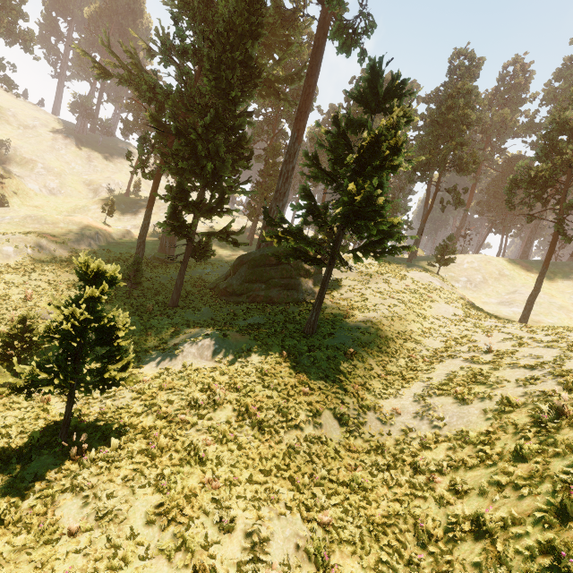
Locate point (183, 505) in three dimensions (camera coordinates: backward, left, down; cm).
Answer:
(-712, 257, 544)

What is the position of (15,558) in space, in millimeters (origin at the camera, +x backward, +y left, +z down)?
(-6012, 5683, 5702)

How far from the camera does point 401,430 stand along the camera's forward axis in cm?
1184

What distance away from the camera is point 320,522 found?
25.3 ft

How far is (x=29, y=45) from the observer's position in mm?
46219

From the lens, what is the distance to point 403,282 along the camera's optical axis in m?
28.4

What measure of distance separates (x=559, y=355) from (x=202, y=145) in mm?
24420

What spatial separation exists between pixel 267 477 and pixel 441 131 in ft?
147

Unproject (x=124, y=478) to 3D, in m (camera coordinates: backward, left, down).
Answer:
(-7.94, 4.50, 5.32)

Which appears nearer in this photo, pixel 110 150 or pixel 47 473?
pixel 47 473

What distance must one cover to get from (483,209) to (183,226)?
2559 inches

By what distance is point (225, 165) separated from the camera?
68.0 ft

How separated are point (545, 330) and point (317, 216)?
16572 mm

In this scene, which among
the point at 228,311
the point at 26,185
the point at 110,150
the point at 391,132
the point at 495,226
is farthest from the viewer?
the point at 110,150

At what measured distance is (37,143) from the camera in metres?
59.7

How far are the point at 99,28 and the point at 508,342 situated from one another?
101586 millimetres

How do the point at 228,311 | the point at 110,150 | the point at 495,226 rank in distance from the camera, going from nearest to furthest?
the point at 228,311 → the point at 495,226 → the point at 110,150

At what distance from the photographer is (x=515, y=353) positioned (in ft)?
48.7

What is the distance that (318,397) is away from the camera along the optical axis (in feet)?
42.6

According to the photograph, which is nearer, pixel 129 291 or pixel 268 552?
pixel 268 552

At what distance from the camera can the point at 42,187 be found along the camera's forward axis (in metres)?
51.9

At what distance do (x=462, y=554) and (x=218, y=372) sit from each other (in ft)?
35.4
